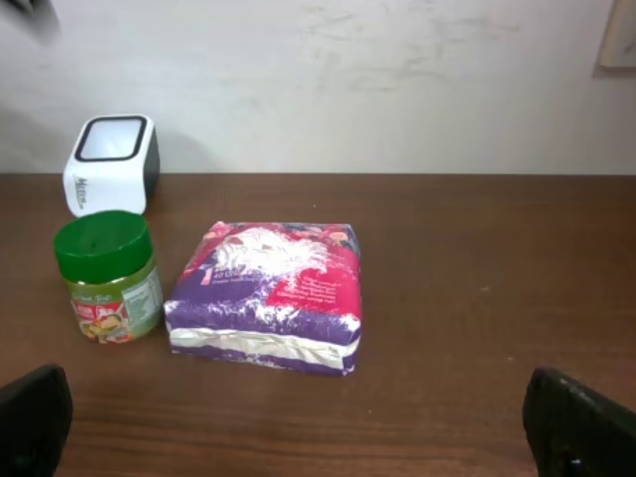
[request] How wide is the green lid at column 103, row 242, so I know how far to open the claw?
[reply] 2.4 inches.
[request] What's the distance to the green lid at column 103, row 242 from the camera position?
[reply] 12.3 inches.
